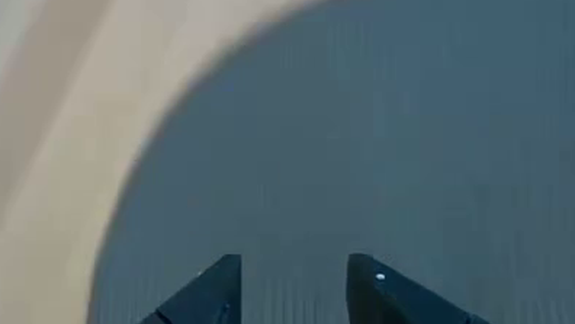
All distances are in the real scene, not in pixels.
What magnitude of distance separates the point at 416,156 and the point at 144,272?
0.158 metres

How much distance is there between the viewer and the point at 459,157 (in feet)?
0.849

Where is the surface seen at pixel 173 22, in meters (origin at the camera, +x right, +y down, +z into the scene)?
(-0.069, -0.084, 0.283)

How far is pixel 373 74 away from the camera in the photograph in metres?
0.272

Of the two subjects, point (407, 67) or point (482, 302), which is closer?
point (482, 302)

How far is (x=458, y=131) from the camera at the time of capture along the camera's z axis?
0.861 feet

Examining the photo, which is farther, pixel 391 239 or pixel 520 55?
pixel 520 55

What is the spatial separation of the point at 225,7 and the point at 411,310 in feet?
0.803

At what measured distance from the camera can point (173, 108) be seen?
268 millimetres

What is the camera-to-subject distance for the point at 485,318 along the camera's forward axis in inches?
9.32

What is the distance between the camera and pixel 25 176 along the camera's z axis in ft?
0.847

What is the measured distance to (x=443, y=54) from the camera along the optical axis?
0.274 m

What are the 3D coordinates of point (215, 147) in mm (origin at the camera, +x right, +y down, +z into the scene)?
(-41, -8, 261)

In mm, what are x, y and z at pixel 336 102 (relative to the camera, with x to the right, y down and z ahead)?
(26, -32, 267)

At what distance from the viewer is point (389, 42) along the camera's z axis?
0.908 feet

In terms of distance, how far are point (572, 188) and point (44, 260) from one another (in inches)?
11.13

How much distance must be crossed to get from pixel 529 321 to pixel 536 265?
0.028 metres

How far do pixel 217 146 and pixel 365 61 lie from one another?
96 mm

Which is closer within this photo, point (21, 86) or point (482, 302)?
point (482, 302)

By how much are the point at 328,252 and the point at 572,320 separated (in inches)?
4.75

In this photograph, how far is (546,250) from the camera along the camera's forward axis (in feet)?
0.806
